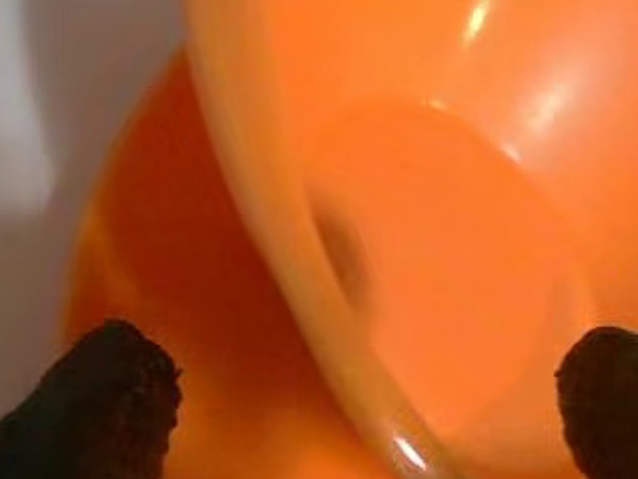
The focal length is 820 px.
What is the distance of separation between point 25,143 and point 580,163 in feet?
0.456

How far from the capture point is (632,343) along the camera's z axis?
9.3 cm

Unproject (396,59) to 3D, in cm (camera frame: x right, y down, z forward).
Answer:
(1.8, -4.0, 18.6)

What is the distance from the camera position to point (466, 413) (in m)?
0.171

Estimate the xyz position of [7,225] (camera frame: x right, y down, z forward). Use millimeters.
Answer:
(-52, -2, 132)

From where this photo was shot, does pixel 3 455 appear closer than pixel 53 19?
Yes

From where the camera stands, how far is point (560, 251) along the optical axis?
0.208m

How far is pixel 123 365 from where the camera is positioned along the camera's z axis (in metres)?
0.087

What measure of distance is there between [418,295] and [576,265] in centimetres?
5.7

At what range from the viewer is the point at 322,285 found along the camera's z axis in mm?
87

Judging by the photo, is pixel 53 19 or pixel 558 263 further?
pixel 558 263

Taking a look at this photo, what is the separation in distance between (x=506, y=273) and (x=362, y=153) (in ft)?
0.157

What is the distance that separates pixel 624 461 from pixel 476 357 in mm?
96

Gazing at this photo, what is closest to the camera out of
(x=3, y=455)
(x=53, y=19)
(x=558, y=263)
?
(x=3, y=455)

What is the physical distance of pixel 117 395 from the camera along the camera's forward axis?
3.23 inches

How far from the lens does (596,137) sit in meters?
0.211

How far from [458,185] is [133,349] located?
0.120 m

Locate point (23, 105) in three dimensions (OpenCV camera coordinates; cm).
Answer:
(-5.4, -2.4, 14.7)

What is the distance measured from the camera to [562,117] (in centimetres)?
20.9

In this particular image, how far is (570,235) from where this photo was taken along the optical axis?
8.32 inches

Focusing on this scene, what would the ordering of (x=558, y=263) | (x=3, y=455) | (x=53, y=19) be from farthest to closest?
(x=558, y=263)
(x=53, y=19)
(x=3, y=455)
